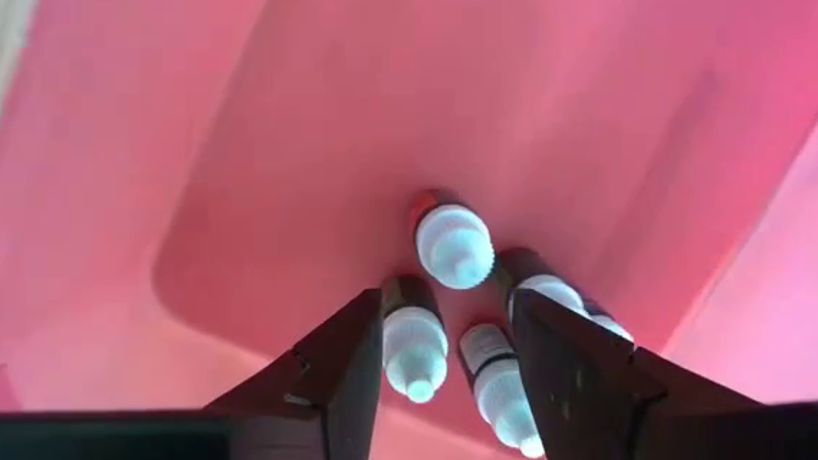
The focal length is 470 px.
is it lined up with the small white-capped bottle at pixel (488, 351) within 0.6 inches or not No.
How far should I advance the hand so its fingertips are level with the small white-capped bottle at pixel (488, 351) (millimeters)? It's 21 millimeters.
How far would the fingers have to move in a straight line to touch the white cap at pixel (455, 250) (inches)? It measures 0.7 inches.
